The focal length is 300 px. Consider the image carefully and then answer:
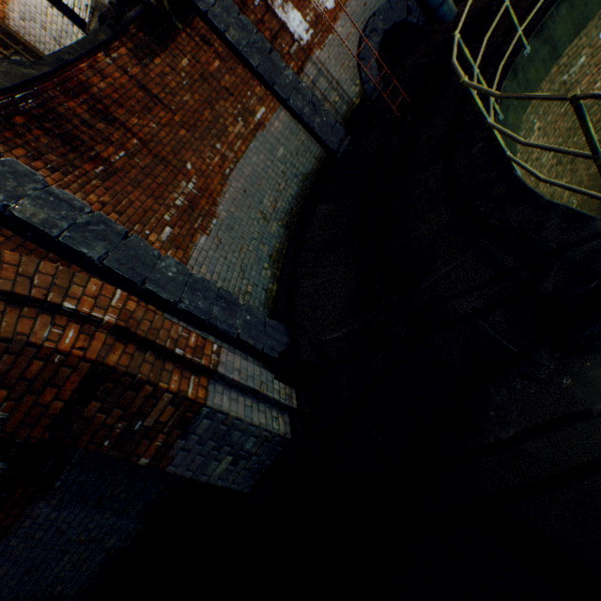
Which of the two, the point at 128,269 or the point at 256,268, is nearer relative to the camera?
the point at 128,269

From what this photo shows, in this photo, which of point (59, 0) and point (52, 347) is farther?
point (59, 0)

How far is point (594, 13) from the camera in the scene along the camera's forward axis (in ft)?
15.7

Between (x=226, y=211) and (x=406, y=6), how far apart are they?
6653mm

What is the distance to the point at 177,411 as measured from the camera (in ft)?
9.21

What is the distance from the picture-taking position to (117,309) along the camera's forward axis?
2662mm

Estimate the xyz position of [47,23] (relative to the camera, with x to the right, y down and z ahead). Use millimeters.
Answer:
(-5083, -5573, 6035)

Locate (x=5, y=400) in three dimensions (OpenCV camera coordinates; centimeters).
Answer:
(-219, 74, 223)

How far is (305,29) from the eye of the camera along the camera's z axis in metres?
6.54

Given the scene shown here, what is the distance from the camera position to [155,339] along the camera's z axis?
2764 millimetres

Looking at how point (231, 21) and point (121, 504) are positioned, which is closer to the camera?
point (121, 504)

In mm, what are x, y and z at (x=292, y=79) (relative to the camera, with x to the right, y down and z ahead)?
(-168, -4660, 6332)

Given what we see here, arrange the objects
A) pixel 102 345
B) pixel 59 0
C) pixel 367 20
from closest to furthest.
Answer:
1. pixel 102 345
2. pixel 59 0
3. pixel 367 20

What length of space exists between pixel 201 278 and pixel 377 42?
23.7 feet

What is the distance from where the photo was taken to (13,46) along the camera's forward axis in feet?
20.4

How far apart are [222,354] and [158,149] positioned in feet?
11.2

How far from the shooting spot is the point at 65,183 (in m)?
3.32

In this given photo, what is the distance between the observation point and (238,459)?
10.6 ft

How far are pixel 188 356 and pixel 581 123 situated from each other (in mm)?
3463

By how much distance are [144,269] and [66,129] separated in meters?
2.24

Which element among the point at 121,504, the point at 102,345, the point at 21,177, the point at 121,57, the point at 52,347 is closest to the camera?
the point at 52,347

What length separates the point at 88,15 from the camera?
5.18m

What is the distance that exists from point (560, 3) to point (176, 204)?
260 inches
